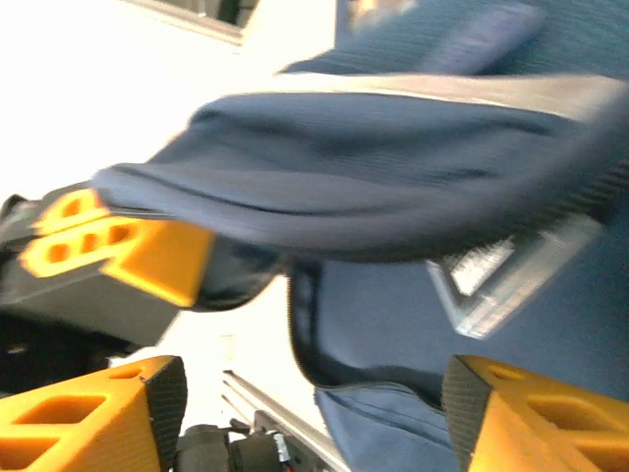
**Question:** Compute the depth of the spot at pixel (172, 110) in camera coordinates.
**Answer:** About 78.6 cm.

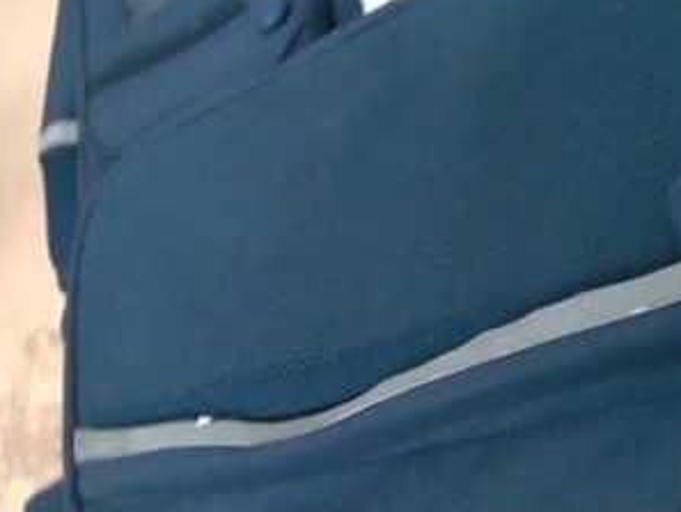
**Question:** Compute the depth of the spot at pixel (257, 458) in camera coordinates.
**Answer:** About 22.9 cm.

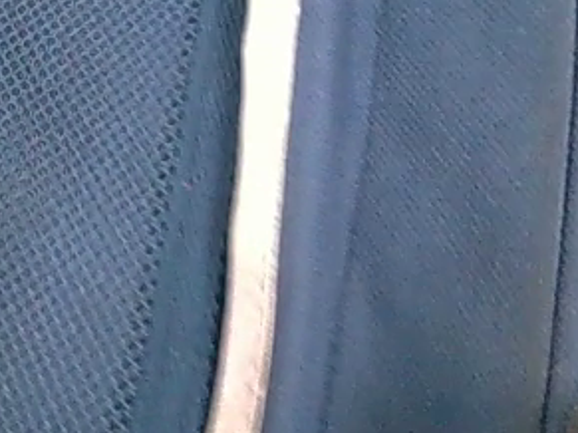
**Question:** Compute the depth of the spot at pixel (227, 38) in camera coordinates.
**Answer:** About 11.7 cm.

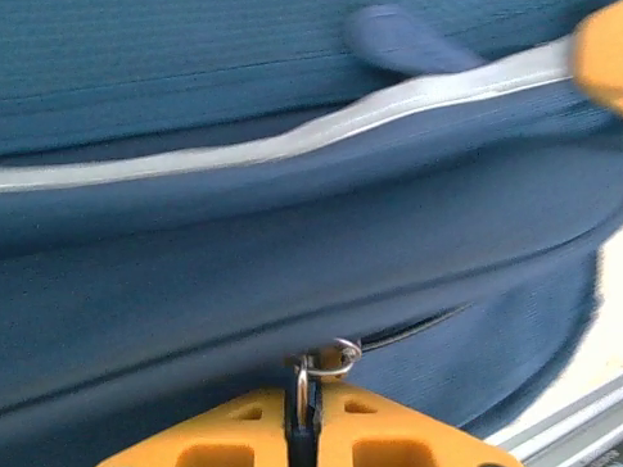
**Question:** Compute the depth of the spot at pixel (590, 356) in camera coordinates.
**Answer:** About 36.0 cm.

